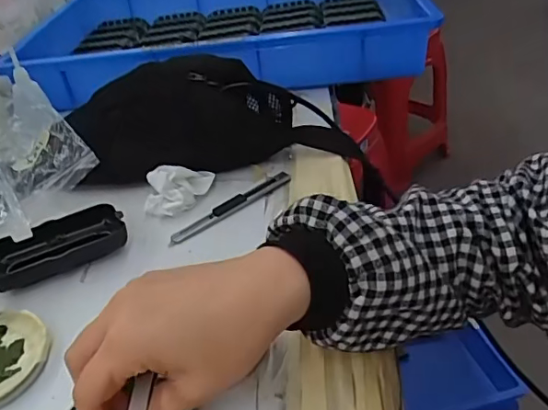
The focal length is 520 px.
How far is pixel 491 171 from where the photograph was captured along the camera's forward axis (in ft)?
7.330

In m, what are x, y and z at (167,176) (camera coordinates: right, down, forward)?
(-0.096, -0.025, 0.459)

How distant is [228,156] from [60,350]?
0.245 m

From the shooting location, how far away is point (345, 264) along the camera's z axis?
0.279 m

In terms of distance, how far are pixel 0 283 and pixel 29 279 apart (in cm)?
2.0

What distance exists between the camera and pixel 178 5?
2.973 feet

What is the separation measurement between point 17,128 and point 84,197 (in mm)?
118

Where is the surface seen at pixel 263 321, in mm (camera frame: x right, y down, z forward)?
(-5, 58, 259)

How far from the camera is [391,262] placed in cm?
27.4

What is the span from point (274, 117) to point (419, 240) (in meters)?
0.236

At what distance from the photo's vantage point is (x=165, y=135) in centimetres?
49.9

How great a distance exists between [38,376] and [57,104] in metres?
0.426

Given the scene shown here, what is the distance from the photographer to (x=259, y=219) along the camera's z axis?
1.490 feet

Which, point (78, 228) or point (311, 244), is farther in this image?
point (78, 228)

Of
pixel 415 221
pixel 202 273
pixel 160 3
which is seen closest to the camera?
pixel 202 273

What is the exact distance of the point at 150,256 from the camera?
0.427m

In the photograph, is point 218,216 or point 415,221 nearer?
point 415,221

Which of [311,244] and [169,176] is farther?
[169,176]

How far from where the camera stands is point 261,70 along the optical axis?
2.074 feet

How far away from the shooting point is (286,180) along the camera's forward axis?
0.488m

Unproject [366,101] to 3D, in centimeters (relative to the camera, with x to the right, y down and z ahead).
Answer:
(32.0, -36.1, 182.9)

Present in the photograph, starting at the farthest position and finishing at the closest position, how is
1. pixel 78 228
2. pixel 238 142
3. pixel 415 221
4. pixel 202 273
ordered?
pixel 238 142, pixel 78 228, pixel 415 221, pixel 202 273

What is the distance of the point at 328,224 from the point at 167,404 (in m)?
0.127
